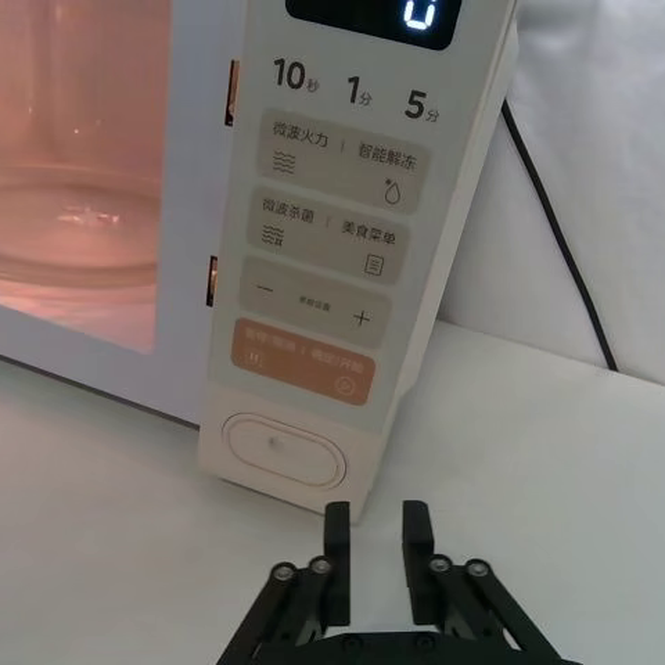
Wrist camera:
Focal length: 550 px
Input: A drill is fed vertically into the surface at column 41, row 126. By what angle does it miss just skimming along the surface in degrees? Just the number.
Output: 11
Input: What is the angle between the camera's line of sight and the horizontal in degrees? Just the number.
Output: 26
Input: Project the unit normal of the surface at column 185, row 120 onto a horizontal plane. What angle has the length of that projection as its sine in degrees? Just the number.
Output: 90
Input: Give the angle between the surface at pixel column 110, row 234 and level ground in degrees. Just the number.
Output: 1
